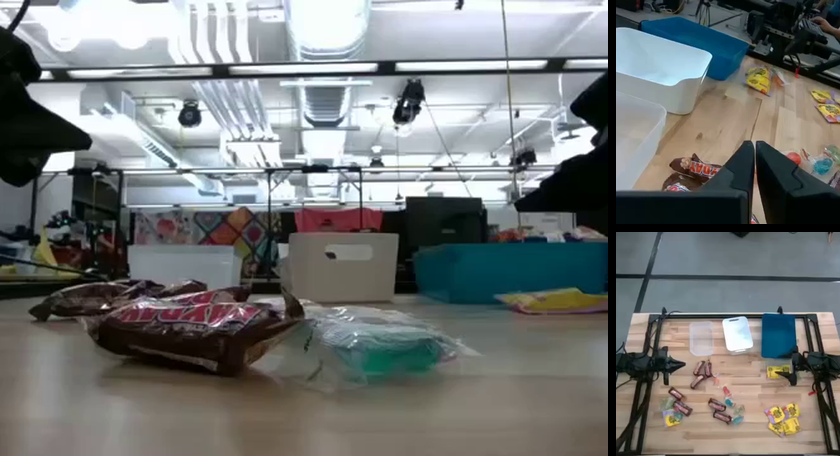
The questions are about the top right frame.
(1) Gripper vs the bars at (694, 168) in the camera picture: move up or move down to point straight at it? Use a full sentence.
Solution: For the jaws to point directly at the bars at (694, 168), the camera frame direction is down.
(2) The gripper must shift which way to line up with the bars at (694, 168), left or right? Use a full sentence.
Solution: The bars at (694, 168) lies to the gripper's left.
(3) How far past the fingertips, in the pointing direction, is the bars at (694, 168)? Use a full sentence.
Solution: The approach-axis offset between the TCP and the bars at (694, 168) is 11.8 centimetres.
